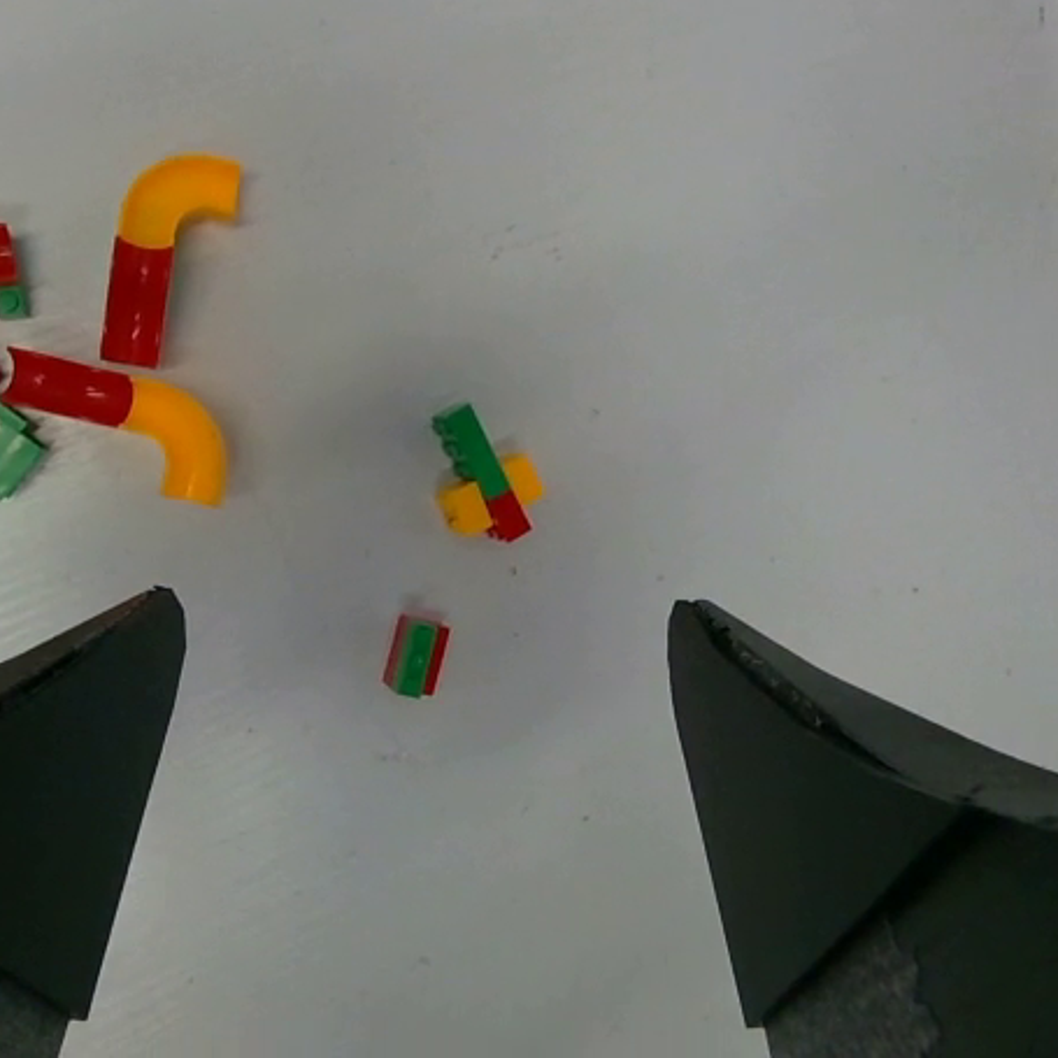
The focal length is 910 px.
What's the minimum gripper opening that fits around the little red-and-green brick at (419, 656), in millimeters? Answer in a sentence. The real width of the little red-and-green brick at (419, 656) is roughly 19 mm.
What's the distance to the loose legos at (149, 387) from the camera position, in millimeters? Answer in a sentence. The camera is separated from the loose legos at (149, 387) by 260 mm.
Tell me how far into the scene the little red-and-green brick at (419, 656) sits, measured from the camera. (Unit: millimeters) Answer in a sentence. Measured from the camera, the little red-and-green brick at (419, 656) is 296 mm away.
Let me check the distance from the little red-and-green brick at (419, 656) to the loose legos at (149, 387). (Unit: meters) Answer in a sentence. The distance of the little red-and-green brick at (419, 656) from the loose legos at (149, 387) is about 0.118 m.
